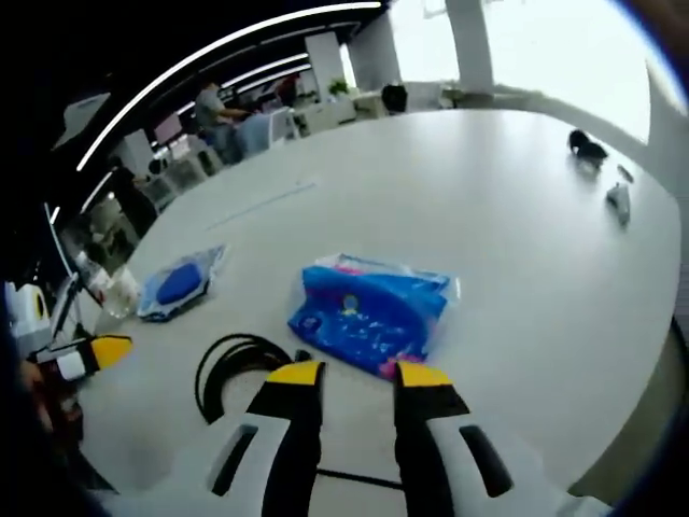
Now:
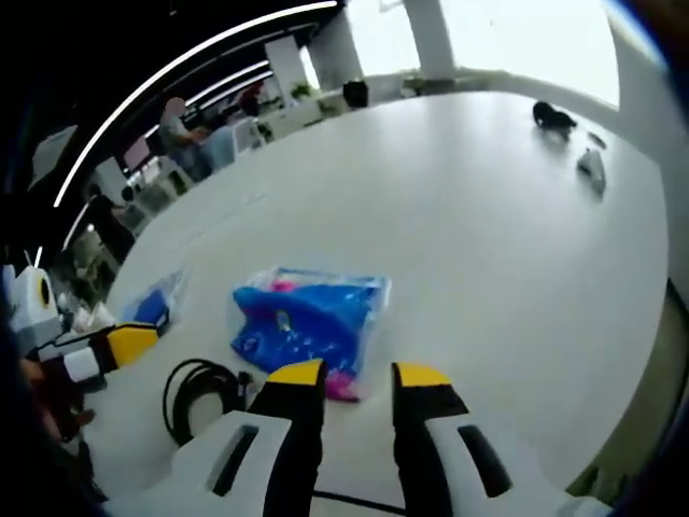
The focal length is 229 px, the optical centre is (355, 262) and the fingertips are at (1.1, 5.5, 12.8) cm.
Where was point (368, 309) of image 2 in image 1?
[445, 299]
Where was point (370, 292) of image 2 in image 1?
[436, 286]
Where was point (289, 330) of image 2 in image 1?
[355, 313]
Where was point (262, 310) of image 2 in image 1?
[326, 292]
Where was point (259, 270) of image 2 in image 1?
[323, 255]
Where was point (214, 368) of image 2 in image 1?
[264, 345]
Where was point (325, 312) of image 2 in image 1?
[399, 299]
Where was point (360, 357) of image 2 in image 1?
[428, 342]
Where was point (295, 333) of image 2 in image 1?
[363, 317]
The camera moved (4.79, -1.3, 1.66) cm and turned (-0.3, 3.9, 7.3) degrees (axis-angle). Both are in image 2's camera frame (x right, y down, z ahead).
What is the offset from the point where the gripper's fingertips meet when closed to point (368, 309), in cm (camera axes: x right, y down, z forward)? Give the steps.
In image 1: (445, 299)
Lens distortion: too large to triangulate
Estimated depth ~ 15.9 cm
Right of the camera = (x - centre x) * depth / focal length = (368 - 355) * 15.9 / 229 = 0.9 cm
Down from the camera = (y - centre y) * depth / focal length = (309 - 262) * 15.9 / 229 = 3.3 cm
From the fingertips = (right, down, depth) - fingertips = (0.9, 3.3, 15.9) - (1.1, 5.5, 12.8) = (-0.2, -2.2, 3.1) cm
Between the fingers? no
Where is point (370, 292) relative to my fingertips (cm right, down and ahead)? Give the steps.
In image 1: (436, 286)
Lens distortion: too large to triangulate
Estimated depth ~ 17.8 cm
Right of the camera = (x - centre x) * depth / focal length = (370 - 355) * 17.8 / 229 = 1.2 cm
Down from the camera = (y - centre y) * depth / focal length = (292 - 262) * 17.8 / 229 = 2.3 cm
From the fingertips = (right, down, depth) - fingertips = (1.2, 2.3, 17.8) - (1.1, 5.5, 12.8) = (0.1, -3.2, 5.0) cm
Between the fingers? no
